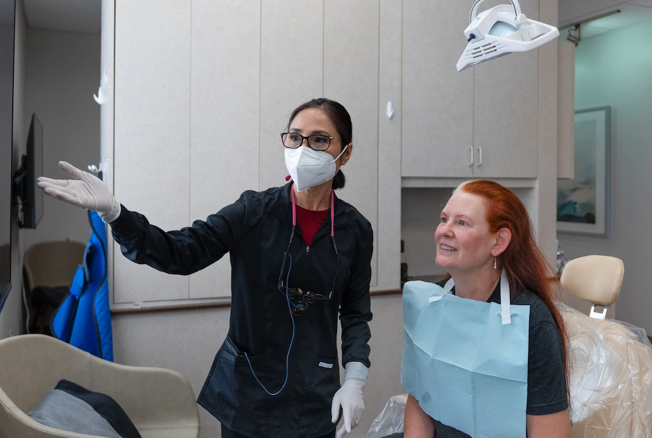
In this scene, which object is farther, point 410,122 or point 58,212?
point 58,212

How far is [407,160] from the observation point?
123 inches

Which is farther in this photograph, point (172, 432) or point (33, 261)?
point (33, 261)

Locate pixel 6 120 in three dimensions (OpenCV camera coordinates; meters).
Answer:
(-0.97, -0.30, 1.61)

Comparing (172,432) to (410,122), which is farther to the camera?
(410,122)

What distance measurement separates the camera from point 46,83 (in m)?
4.08

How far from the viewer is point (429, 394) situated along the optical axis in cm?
158

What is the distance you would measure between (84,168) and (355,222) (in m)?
3.24

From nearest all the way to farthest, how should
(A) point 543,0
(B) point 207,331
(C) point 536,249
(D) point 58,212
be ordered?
(C) point 536,249, (B) point 207,331, (A) point 543,0, (D) point 58,212

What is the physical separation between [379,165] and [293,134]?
56.4 inches

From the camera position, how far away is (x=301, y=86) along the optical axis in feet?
9.32

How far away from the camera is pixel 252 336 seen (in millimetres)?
1601

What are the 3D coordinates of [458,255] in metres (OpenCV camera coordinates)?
(0.37, 0.10, 1.48)

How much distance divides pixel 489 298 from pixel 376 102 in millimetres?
1761

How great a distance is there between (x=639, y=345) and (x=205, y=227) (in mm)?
1450

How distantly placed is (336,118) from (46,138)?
130 inches

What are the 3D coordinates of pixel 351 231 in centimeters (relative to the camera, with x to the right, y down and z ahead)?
(8, 4, 172)

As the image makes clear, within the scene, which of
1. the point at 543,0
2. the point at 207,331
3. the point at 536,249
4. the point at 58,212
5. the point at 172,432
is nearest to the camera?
the point at 536,249

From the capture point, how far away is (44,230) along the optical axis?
13.6 ft

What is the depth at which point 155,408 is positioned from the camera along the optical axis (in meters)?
2.32

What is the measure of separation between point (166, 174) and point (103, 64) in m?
0.82

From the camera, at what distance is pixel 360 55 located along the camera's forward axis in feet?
9.76

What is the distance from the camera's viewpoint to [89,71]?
4184 mm
